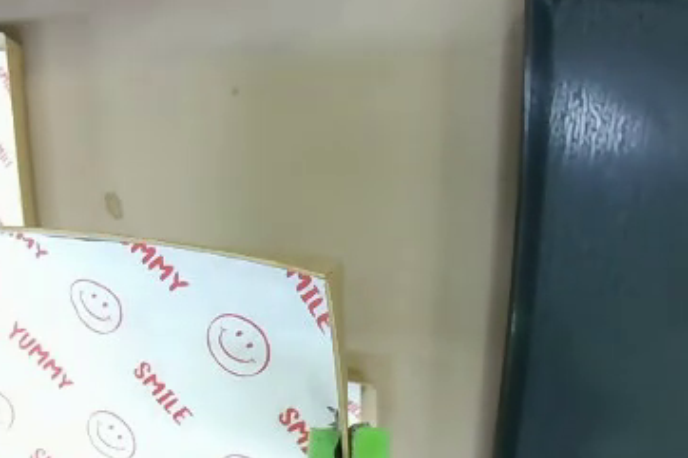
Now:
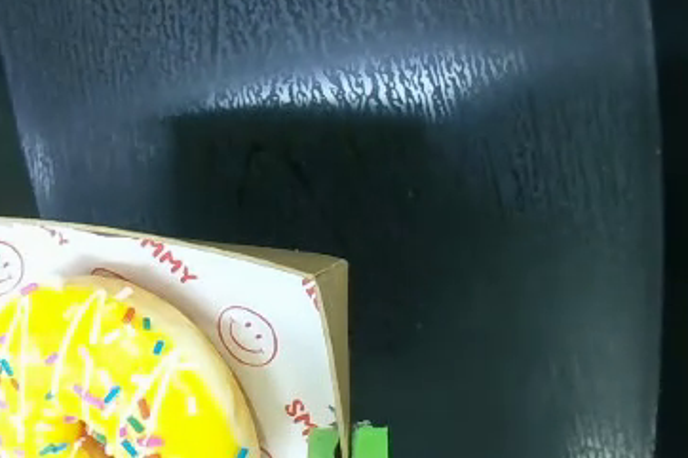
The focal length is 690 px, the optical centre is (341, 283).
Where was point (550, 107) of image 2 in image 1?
out of view
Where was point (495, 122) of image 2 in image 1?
out of view
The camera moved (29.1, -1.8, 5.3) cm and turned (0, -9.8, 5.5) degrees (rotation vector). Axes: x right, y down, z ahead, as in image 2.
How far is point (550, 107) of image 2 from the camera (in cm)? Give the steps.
Same point in image 1: out of view, so can't triangulate
Estimated depth ≈ 21.8 cm
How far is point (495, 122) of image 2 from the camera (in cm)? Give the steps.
Same point in image 1: out of view, so can't triangulate
Estimated depth ≈ 22.4 cm
